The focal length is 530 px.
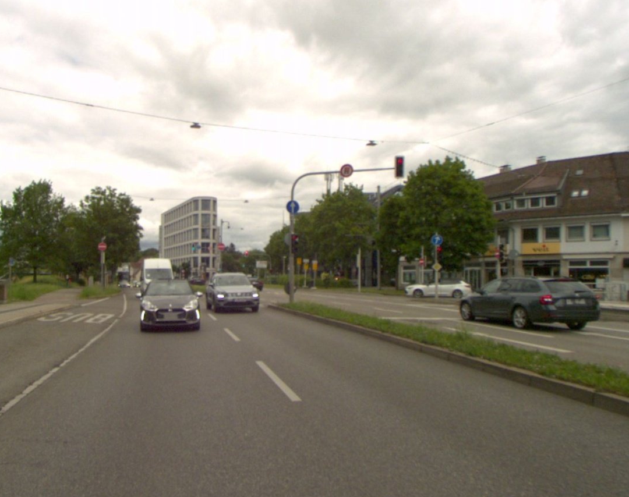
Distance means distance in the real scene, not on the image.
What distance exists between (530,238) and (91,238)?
4048cm

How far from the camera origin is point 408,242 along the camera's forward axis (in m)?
51.7

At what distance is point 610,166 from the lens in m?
51.4

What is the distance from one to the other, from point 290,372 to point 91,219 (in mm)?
35898

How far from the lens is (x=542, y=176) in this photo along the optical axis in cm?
5348

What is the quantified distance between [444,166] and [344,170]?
2488 centimetres

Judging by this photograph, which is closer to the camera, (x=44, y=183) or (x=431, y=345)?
(x=431, y=345)

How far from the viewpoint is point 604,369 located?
412 inches

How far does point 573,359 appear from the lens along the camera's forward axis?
11540 millimetres

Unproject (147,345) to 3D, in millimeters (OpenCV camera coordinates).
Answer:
(-4056, 2319, 12014)

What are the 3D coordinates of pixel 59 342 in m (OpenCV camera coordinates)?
(-6.35, 2.31, 12.04)

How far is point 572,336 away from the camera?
1634 cm

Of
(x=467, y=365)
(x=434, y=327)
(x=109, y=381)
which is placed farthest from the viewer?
(x=434, y=327)

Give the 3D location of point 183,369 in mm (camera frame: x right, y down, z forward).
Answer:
(-2424, 2171, 9145)

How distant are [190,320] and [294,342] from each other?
3084 mm

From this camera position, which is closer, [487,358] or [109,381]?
[109,381]

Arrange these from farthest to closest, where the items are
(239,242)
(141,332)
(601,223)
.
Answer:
1. (601,223)
2. (239,242)
3. (141,332)

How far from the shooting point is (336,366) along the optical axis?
32.0 ft

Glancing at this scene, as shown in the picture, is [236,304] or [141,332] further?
[236,304]

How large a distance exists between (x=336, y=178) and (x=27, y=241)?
48.5 meters

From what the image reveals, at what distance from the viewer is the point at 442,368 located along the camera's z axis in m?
9.32

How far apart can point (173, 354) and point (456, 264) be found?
3833 centimetres

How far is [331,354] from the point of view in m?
11.3
